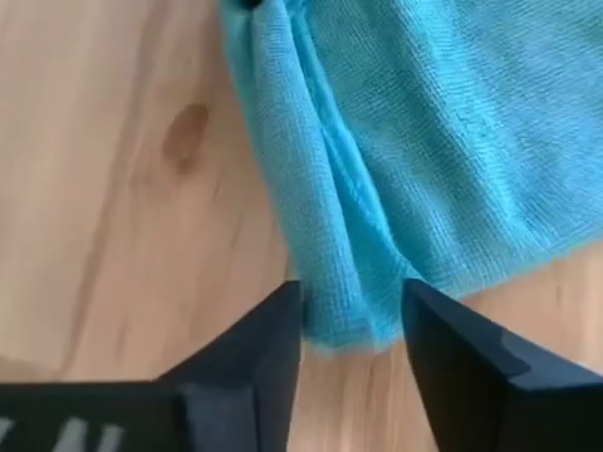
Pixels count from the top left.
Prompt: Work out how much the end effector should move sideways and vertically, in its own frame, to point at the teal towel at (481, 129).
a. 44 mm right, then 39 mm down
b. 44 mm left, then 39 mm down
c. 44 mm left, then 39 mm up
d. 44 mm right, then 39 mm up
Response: d

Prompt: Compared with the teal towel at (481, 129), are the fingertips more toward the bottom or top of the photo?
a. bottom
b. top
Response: a

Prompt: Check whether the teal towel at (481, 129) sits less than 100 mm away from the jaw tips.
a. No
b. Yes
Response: b

